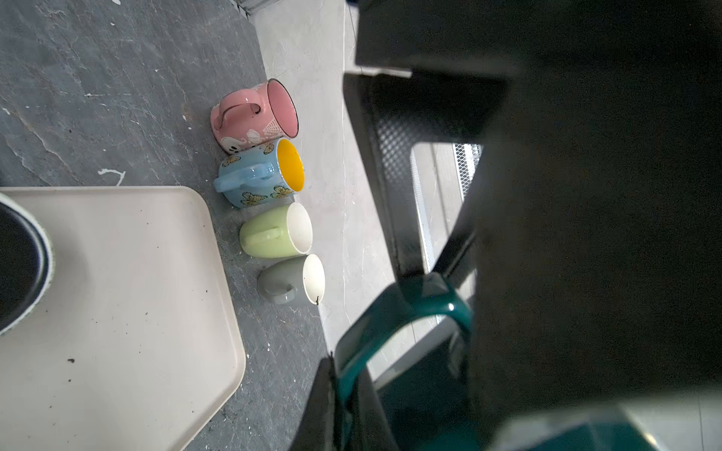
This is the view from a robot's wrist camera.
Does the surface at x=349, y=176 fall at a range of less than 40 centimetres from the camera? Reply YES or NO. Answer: NO
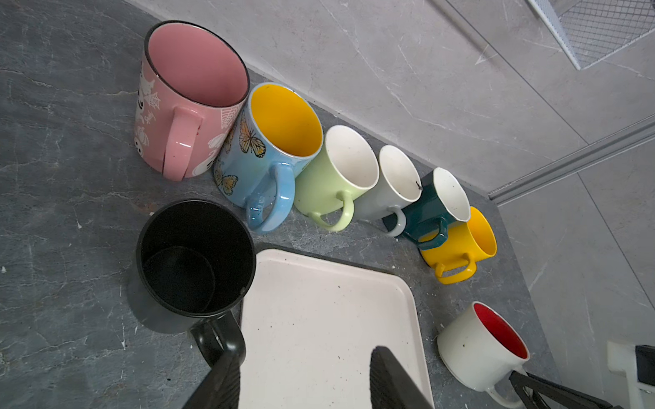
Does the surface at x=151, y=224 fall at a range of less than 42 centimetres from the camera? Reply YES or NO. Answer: YES
